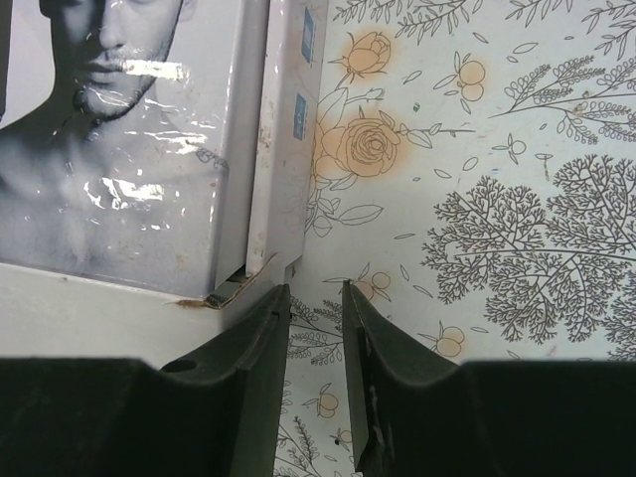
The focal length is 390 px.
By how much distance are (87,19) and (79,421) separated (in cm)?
12.5

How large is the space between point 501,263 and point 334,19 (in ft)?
0.43

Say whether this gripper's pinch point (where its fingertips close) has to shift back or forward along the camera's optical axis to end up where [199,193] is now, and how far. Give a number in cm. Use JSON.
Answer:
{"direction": "back", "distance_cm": 3.8}

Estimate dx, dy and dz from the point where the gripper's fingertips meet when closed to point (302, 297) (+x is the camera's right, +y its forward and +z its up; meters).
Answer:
(-0.006, 0.043, -0.008)

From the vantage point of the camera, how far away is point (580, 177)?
0.16m

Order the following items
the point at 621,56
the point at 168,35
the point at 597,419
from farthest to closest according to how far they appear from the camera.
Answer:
the point at 621,56 → the point at 168,35 → the point at 597,419

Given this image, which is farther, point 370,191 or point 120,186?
point 370,191

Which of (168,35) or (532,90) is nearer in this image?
(168,35)

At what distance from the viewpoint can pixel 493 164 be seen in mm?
166

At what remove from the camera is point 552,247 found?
0.17 meters

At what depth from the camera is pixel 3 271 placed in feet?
0.39

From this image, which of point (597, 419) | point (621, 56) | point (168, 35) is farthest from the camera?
point (621, 56)

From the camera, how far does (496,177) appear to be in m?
0.17

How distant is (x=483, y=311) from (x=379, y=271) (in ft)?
0.16

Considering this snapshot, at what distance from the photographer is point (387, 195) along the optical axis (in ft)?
0.58

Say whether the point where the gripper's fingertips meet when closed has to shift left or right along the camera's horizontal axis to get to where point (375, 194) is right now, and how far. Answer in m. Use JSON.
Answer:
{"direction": "right", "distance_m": 0.027}

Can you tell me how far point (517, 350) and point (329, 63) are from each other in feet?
0.51

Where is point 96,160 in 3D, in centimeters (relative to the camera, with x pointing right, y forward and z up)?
(-6.7, 11.6, 2.5)

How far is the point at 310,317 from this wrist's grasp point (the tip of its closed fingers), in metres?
0.05

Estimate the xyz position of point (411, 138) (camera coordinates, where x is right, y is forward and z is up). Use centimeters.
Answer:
(4.1, 17.2, 4.6)

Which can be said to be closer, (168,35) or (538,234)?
(168,35)

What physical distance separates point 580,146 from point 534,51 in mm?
43

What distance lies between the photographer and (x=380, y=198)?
0.18 meters

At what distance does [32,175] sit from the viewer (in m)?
0.12

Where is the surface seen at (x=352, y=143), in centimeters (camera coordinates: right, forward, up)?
(1.5, 17.7, 4.5)

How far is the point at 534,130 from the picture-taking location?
0.529 feet

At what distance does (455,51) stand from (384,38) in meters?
0.03
